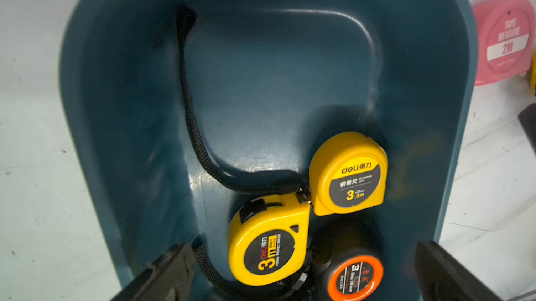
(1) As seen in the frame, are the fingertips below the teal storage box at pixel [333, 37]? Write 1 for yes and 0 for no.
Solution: 1
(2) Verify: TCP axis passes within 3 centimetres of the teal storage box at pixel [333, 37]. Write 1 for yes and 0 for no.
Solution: 0
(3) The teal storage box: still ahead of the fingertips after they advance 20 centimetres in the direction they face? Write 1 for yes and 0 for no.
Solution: 0
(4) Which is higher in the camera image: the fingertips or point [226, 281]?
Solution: the fingertips
